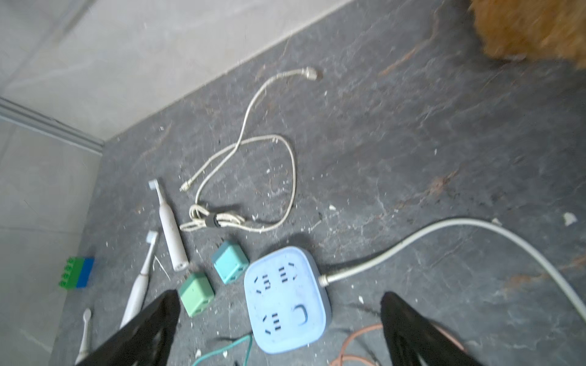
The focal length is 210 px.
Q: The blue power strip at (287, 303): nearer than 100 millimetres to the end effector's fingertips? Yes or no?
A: no
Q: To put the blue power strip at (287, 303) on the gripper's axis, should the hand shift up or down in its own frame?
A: down
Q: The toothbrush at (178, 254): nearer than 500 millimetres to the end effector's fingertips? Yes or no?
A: yes
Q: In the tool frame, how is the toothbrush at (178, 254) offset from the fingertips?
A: left: 185 millimetres, down: 178 millimetres, forward: 207 millimetres
